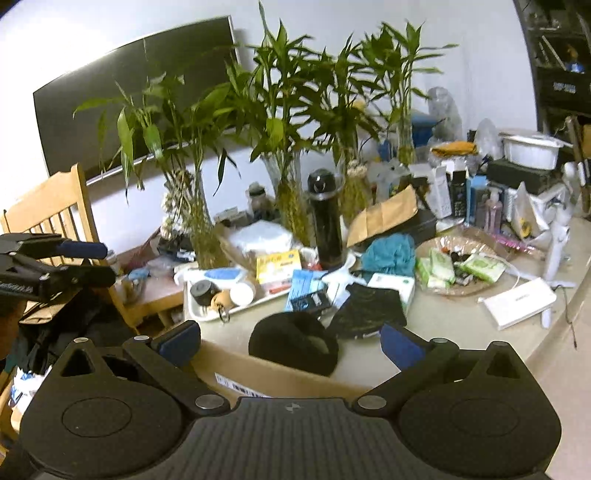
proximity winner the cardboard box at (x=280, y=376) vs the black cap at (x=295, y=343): the cardboard box
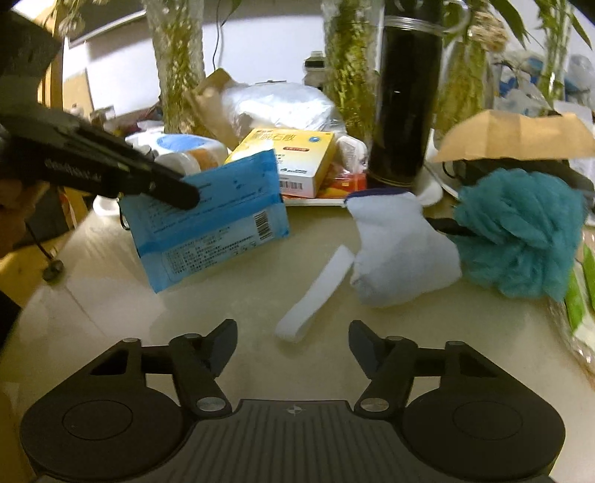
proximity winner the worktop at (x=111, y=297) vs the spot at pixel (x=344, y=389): the spot at pixel (x=344, y=389)
